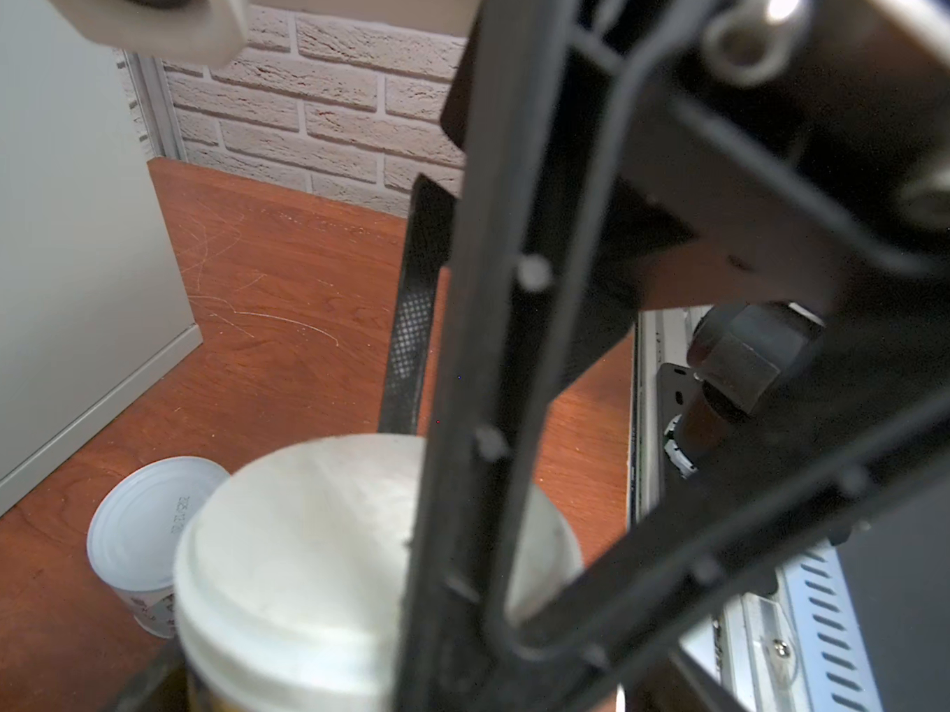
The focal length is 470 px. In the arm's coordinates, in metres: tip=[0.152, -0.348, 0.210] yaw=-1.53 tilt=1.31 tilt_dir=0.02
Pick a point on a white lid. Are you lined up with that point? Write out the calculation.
White lid: at (298, 651)
Where the gripper would land, going straight down: (415, 641)
Offset right in the image ≈ -0.016 m
Offset up in the image ≈ -0.015 m
Image right, in the arm's axes = (cos(yaw), sin(yaw)) = (cos(-1.53), sin(-1.53)) = (0.041, -0.999)
Image up, in the arm's axes = (-sin(yaw), cos(yaw)) = (0.999, 0.041)
Move = offset right * image right + offset up * image up = -0.016 * (0.041, -0.999) + (-0.015) * (0.999, 0.041) = (-0.016, 0.015) m
New position = tip + move = (0.152, -0.348) + (-0.016, 0.015) = (0.136, -0.333) m
Distance to move = sqrt((-0.016)^2 + 0.015^2) = 0.022 m
Lined up (within 0.02 m)? 0.022 >= 0.02, so no
